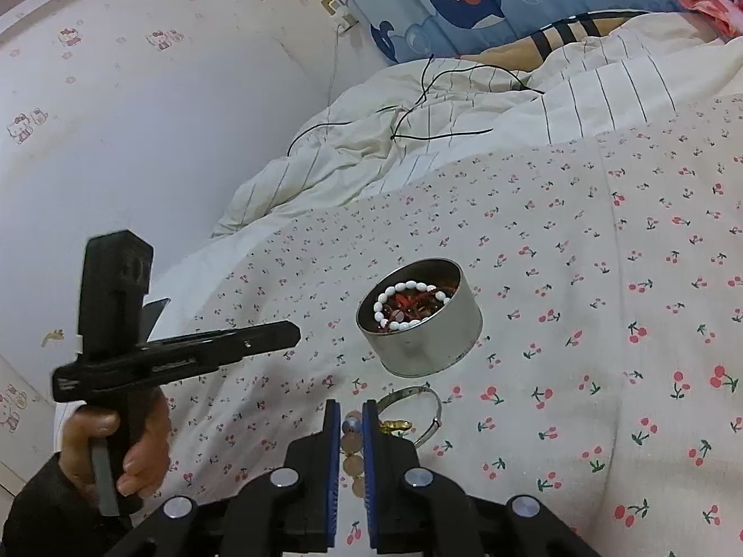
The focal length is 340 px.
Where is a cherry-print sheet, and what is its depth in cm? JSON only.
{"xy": [623, 388], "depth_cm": 13.5}
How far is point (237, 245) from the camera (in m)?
0.65
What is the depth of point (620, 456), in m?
0.11
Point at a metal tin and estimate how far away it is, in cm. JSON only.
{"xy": [428, 348], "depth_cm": 24.9}
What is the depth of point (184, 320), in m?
0.50
